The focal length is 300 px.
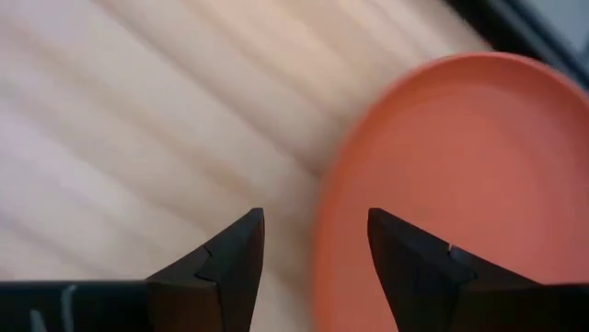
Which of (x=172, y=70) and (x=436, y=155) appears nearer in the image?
(x=172, y=70)

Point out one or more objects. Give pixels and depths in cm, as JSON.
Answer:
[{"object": "round red-orange plastic plate", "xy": [460, 157], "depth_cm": 17.1}]

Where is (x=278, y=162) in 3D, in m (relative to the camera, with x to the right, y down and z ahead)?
(-0.007, -0.003, 0.156)

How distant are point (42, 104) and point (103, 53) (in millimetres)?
34

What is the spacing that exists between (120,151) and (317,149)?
0.096 metres

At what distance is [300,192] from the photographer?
158 mm

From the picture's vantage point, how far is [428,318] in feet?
0.230

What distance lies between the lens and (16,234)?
12.4 centimetres

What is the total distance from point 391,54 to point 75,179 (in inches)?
7.00

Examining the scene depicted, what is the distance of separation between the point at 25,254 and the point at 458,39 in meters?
0.260

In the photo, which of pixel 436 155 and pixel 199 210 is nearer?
pixel 199 210

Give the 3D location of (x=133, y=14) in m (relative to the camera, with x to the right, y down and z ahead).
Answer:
(-0.075, -0.073, 0.140)

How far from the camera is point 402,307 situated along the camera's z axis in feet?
0.270

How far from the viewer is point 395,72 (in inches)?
7.03

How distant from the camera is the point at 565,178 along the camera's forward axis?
17.8 cm

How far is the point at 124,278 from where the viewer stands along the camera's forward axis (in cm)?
13.4

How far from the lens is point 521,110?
0.171 metres

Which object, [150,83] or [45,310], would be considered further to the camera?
[150,83]
